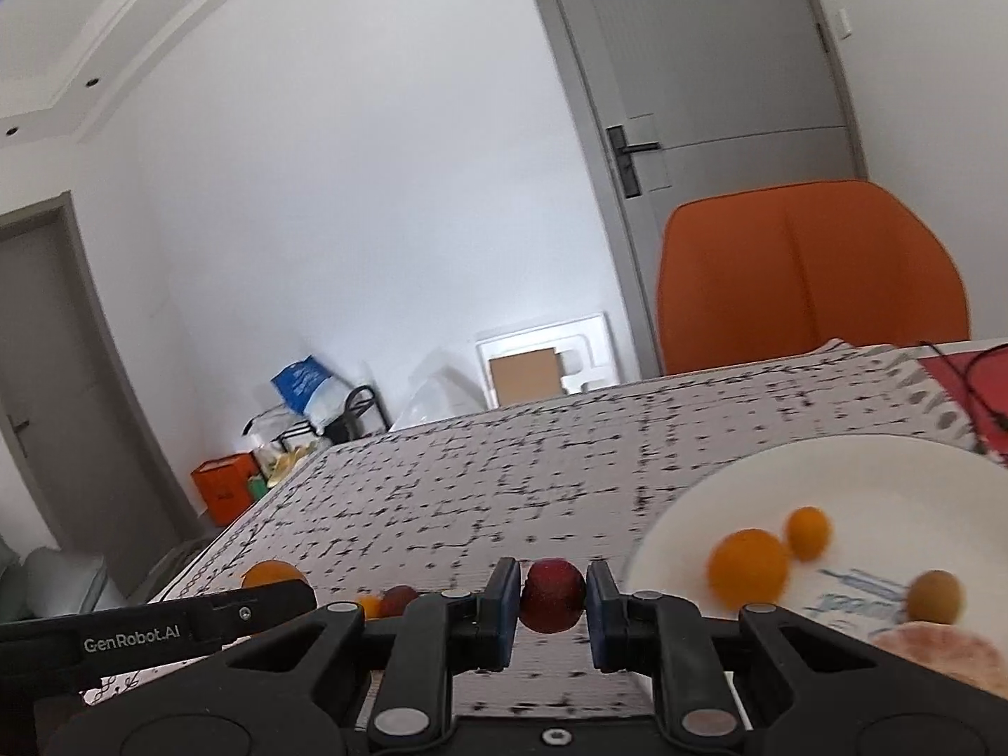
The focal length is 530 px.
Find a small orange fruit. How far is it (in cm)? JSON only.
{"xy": [746, 570], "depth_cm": 20.7}
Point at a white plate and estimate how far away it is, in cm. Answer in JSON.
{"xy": [910, 507], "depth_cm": 22.0}
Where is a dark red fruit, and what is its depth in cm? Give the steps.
Location: (551, 604)
Opposite edges: (546, 633), (561, 559)
Span in the image = √((561 - 546)² + (633 - 559)²) = 76 px
Real span ≈ 1.9 cm
Depth = focal length · real span / span in the image = 530 · 1.9 / 76 = 13.2 cm
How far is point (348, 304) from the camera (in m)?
1.807
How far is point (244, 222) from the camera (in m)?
1.687
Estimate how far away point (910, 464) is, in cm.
22.7
